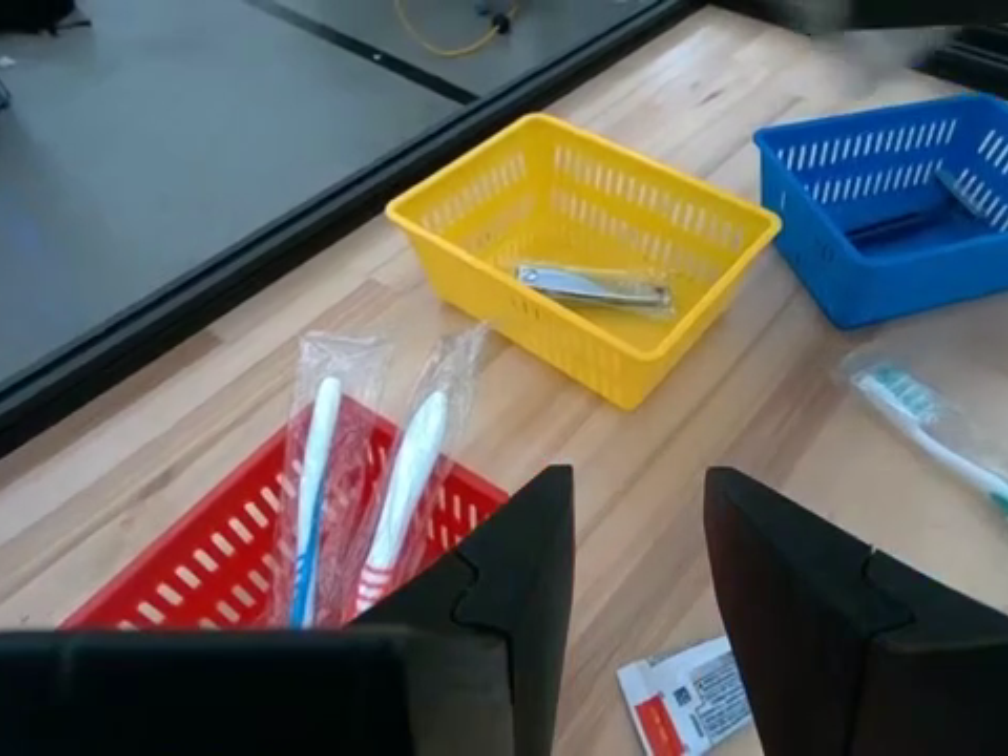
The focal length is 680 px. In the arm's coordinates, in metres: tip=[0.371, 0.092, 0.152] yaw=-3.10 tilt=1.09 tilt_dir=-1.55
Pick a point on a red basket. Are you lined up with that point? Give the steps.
Red basket: at (194, 584)
Spot straight below the gripper: below the picture
Gap right in the picture ≈ -0.135 m
Gap up in the picture ≈ 0.044 m
Picture right, in the arm's axes = (cos(yaw), sin(yaw)) = (cos(-3.10), sin(-3.10)) = (-0.999, -0.042)
Picture up, in the arm's axes = (-sin(yaw), cos(yaw)) = (0.042, -0.999)
Move = gap right × picture right + gap up × picture up = -0.135 × (-0.999, -0.042) + 0.044 × (0.042, -0.999) = (0.137, -0.038) m
Target = tip + move = (0.371, 0.092) + (0.137, -0.038) = (0.508, 0.054) m
Length of the move = √(0.137² + (-0.038)²) = 0.142 m
Lined up (within 0.02 m)? 0.142 ≥ 0.02, so no
